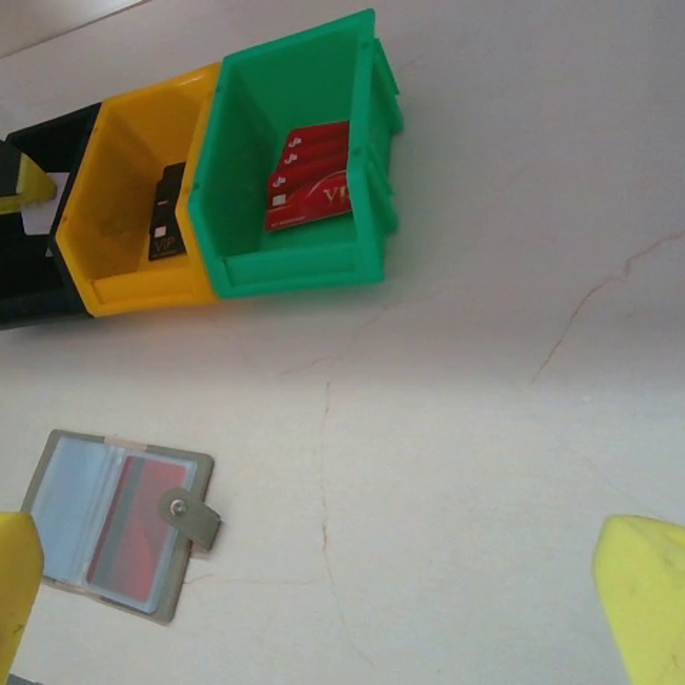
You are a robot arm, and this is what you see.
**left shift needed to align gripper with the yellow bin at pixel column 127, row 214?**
Yep

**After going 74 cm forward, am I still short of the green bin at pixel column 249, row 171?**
Nope

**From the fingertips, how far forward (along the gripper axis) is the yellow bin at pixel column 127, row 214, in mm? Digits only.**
398

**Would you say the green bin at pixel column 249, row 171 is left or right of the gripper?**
left

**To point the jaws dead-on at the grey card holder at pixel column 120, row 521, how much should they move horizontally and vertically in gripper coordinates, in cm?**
13.1 left, then 20.4 down

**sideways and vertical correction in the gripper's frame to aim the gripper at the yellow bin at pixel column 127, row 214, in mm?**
158 left, then 43 down

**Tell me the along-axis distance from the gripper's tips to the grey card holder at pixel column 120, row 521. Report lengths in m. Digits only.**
0.211

